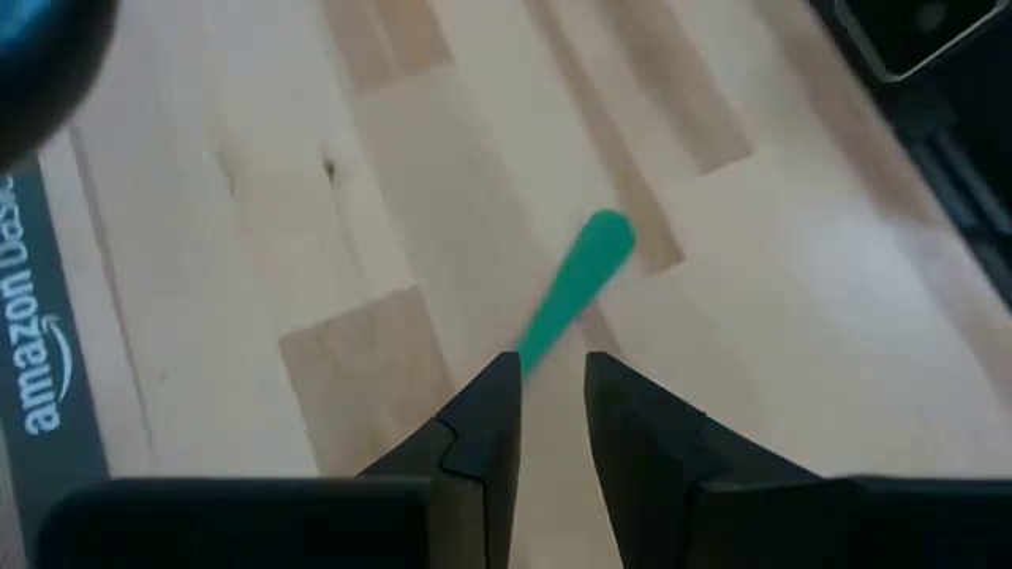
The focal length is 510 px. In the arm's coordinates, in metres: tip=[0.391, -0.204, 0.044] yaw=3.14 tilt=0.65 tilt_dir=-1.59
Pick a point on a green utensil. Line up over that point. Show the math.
Green utensil: at (606, 242)
Spot straight below the gripper: (541, 400)
Offset right in the picture ≈ 0.023 m
Offset up in the picture ≈ 0.051 m
Picture right, in the arm's axes = (cos(yaw), sin(yaw)) = (cos(3.14), sin(3.14)) = (-1.000, 0.002)
Picture up, in the arm's axes = (-sin(yaw), cos(yaw)) = (-0.002, -1.000)
Move = offset right × picture right + offset up × picture up = 0.023 × (-1.000, 0.002) + 0.051 × (-0.002, -1.000) = (-0.023, -0.051) m
Goal = tip + move = (0.391, -0.204) + (-0.023, -0.051) = (0.368, -0.255) m
Length of the move = √((-0.023)² + (-0.051)²) = 0.056 m
Lined up before moving (within 0.02 m)? 0.056 ≥ 0.02, so no
